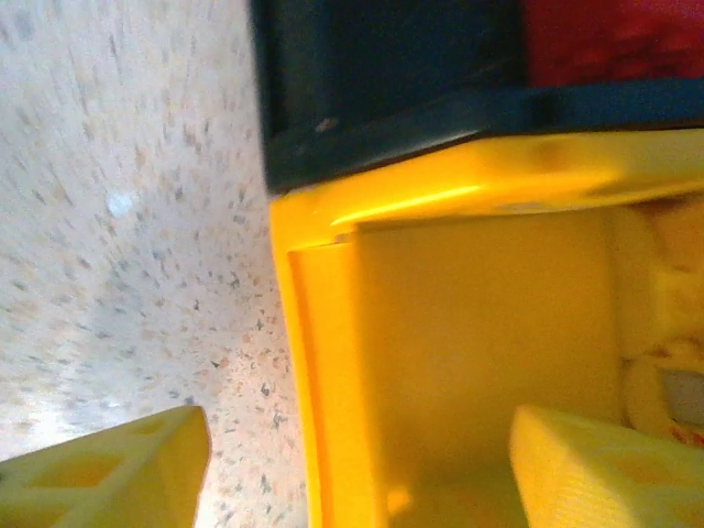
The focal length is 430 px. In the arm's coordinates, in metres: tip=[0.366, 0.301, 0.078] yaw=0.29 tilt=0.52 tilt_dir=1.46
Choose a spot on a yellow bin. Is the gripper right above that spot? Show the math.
Yellow bin: pixel (473, 319)
Where the gripper would land: (339, 397)
Error right in the picture: about 0.058 m
Error up in the picture: about 0.015 m
Picture right, in the arm's axes = (cos(yaw), sin(yaw)) = (cos(0.29), sin(0.29)) = (0.958, 0.286)
Picture up, in the arm's axes = (-sin(yaw), cos(yaw)) = (-0.286, 0.958)
Move = error right * picture right + error up * picture up = 0.058 * (0.958, 0.286) + 0.015 * (-0.286, 0.958) = (0.051, 0.031) m
Target = tip + move = (0.366, 0.301) + (0.051, 0.031) = (0.417, 0.332) m
Distance to move = sqrt(0.051^2 + 0.031^2) = 0.060 m
Lined up (within 0.02 m)? 0.060 >= 0.02, so no
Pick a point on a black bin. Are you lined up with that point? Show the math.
Black bin: pixel (374, 77)
Where the gripper would land: (339, 397)
Error right in the picture: about 0.020 m
Error up in the picture: about 0.107 m
Picture right, in the arm's axes = (cos(yaw), sin(yaw)) = (cos(0.29), sin(0.29)) = (0.958, 0.286)
Picture up, in the arm's axes = (-sin(yaw), cos(yaw)) = (-0.286, 0.958)
Move = error right * picture right + error up * picture up = 0.020 * (0.958, 0.286) + 0.107 * (-0.286, 0.958) = (-0.011, 0.108) m
Target = tip + move = (0.366, 0.301) + (-0.011, 0.108) = (0.355, 0.409) m
Distance to move = sqrt((-0.011)^2 + 0.108^2) = 0.109 m
Lined up (within 0.02 m)? 0.109 >= 0.02, so no
